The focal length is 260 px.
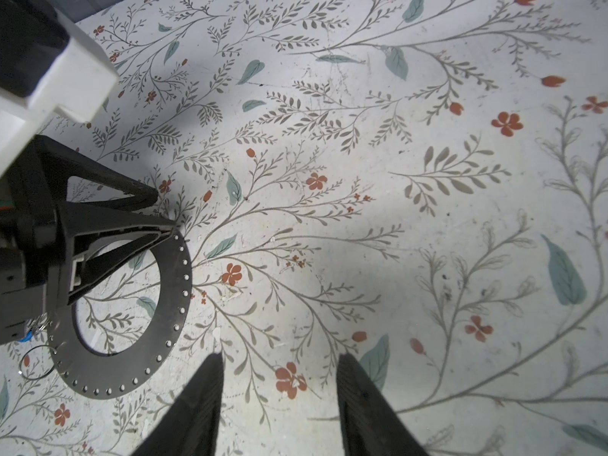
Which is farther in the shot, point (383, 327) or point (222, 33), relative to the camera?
point (222, 33)

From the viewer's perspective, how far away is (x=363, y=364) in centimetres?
15.5

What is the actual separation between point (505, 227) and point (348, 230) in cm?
9.0

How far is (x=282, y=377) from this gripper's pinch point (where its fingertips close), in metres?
0.076

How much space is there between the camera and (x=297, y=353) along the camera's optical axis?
0.533 ft

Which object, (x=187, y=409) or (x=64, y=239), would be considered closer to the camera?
(x=187, y=409)

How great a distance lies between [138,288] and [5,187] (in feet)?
0.358

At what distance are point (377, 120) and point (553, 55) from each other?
117mm

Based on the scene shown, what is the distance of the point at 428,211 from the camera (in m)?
0.173

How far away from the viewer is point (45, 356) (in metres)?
0.196

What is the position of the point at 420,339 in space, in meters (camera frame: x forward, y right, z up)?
(0.153, 0.065, -0.059)

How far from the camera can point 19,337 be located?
0.122 metres

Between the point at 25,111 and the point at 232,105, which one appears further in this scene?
the point at 232,105

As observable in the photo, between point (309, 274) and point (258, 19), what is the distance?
0.255 m

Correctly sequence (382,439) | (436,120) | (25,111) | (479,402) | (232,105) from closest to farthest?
(382,439) < (25,111) < (479,402) < (436,120) < (232,105)

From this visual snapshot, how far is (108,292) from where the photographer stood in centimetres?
20.2

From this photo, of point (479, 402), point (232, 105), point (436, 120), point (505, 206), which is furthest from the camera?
point (232, 105)

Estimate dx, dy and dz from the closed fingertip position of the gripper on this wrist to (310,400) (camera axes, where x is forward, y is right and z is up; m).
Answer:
(0.059, 0.013, -0.047)

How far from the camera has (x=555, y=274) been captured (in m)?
0.151

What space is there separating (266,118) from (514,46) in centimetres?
18.7

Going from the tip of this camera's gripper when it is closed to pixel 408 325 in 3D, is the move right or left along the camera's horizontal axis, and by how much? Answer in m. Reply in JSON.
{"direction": "right", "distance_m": 0.070}

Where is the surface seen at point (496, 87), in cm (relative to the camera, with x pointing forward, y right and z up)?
(18.8, 13.2, 9.1)

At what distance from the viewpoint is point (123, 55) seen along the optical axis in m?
0.295

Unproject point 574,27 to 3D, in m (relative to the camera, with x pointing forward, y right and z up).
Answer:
(0.190, 0.182, 0.127)

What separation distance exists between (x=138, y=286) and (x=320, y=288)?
14.7cm

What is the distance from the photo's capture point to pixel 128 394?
0.174 m

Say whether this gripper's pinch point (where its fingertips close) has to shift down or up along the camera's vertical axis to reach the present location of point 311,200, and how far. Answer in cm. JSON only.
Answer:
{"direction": "up", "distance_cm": 6.8}
